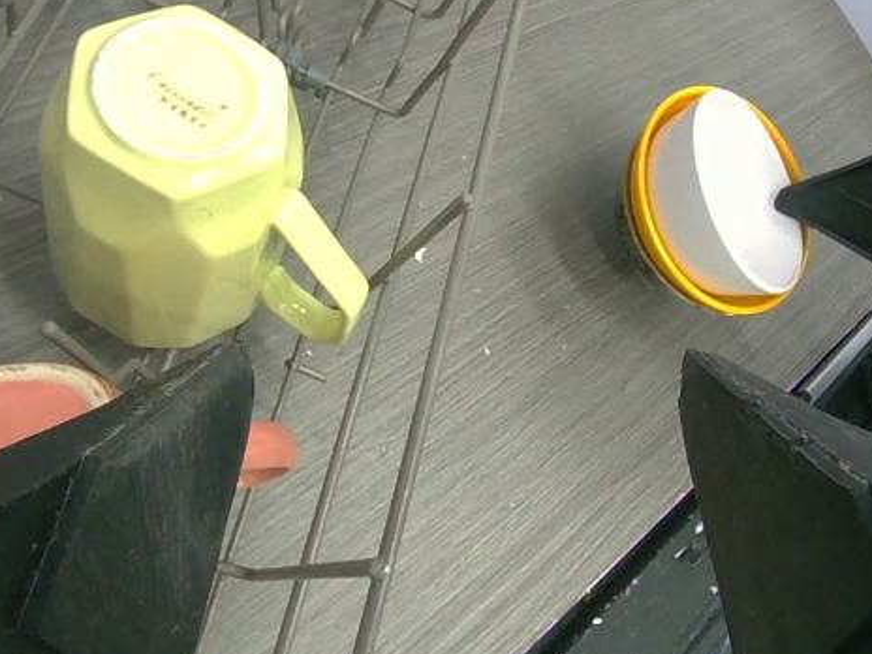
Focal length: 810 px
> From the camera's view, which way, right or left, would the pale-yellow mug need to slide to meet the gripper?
right
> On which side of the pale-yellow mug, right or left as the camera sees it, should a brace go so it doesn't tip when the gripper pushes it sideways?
left
